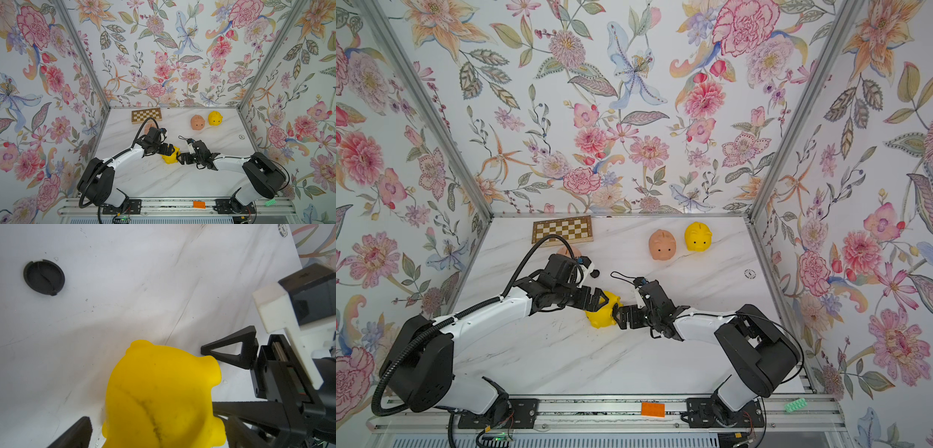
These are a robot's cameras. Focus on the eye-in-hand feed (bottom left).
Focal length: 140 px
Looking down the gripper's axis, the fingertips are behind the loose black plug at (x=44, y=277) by 10.4 cm.
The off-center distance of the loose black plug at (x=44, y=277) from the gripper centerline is 12.4 cm to the left.
